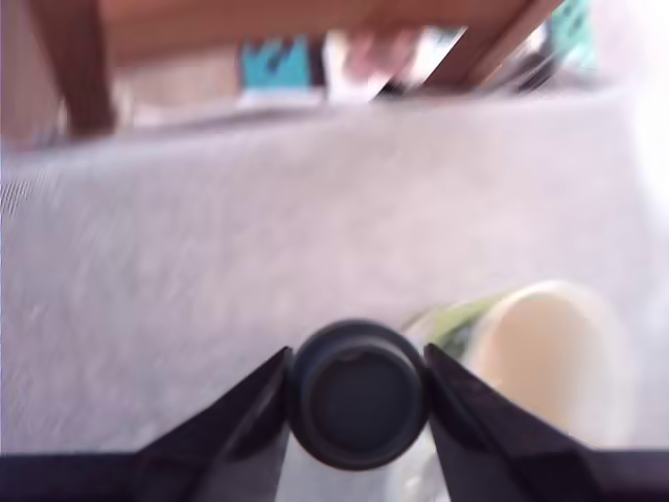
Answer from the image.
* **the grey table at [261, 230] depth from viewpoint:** 0.21 m
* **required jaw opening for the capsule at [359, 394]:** 0.03 m
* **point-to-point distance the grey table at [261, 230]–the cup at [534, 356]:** 0.15 m
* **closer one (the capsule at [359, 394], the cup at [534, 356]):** The capsule
